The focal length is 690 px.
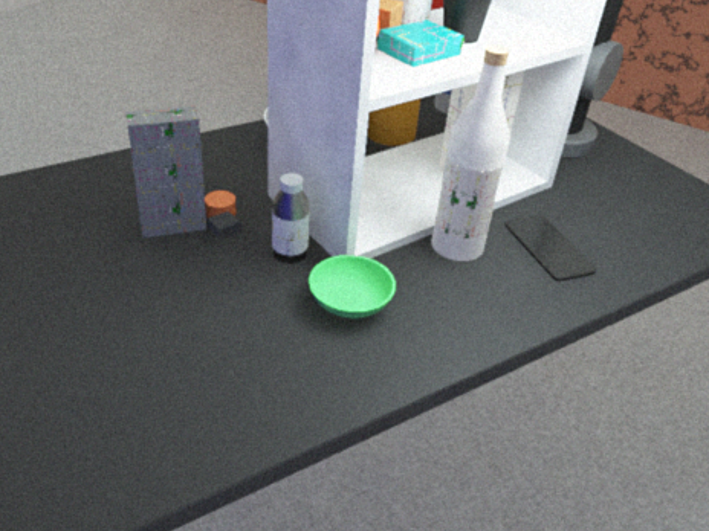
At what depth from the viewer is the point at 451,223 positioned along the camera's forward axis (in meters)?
0.954

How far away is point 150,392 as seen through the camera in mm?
760

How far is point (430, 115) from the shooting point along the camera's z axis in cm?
134.2

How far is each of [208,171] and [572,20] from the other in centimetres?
61.0

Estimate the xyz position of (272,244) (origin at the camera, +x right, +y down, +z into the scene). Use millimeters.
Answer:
(-114, -29, 954)

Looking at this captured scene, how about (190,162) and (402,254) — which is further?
(402,254)

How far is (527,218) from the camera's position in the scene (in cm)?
106.9

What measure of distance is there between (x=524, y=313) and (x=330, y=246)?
277 millimetres

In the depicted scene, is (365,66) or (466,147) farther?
(466,147)

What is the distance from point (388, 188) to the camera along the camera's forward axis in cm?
109.5

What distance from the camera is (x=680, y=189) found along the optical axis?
1.185m

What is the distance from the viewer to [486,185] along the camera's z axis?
2.985ft

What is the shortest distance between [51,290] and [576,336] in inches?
26.96

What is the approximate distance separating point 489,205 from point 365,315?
0.238m

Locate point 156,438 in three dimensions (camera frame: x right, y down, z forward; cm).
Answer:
(-20.6, 18.0, 71.5)

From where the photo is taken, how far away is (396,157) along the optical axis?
1.173 m
